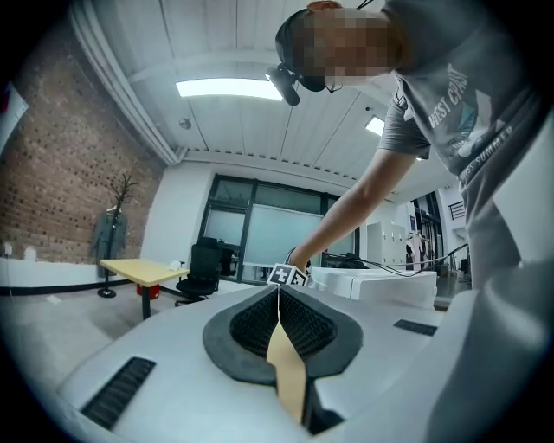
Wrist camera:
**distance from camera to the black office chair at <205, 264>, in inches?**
Roughly 73.5 in.

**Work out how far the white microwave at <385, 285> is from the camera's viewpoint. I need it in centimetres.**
It's about 24.7 cm away.

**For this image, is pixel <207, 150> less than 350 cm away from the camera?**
yep

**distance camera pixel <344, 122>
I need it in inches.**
Looks like 59.2 in.

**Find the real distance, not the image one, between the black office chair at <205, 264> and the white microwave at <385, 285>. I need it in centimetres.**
About 221.4 cm, straight-line.

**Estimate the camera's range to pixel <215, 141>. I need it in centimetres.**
214.4 cm.

